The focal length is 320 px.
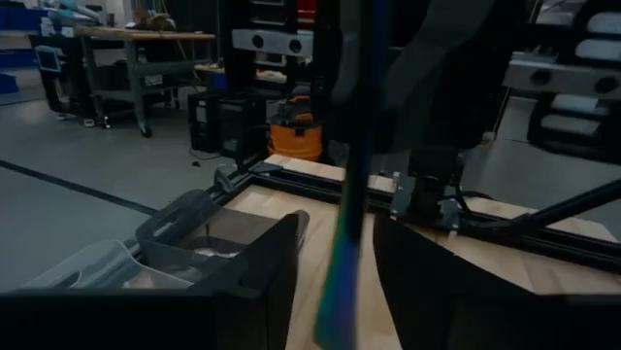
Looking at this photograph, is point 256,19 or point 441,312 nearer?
point 441,312

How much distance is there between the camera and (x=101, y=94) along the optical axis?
131.02 inches

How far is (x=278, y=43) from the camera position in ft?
0.484

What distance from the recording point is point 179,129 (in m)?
3.570

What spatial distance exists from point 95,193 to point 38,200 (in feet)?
1.055

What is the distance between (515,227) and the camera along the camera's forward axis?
21.28 inches

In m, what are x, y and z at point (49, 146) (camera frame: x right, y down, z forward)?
(-2.437, -0.294, 2.883)

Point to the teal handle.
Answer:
(344, 244)

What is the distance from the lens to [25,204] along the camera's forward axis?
6.626ft

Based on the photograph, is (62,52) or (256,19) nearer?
(256,19)

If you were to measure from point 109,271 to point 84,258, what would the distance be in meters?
0.038

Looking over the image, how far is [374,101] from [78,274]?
39.5 centimetres

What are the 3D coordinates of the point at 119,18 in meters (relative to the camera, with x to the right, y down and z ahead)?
(-2.286, -1.883, 3.686)

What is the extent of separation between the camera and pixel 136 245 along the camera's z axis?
0.384m

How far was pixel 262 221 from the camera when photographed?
1.527ft

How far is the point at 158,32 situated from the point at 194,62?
45.9 centimetres

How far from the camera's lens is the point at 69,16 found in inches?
121.73
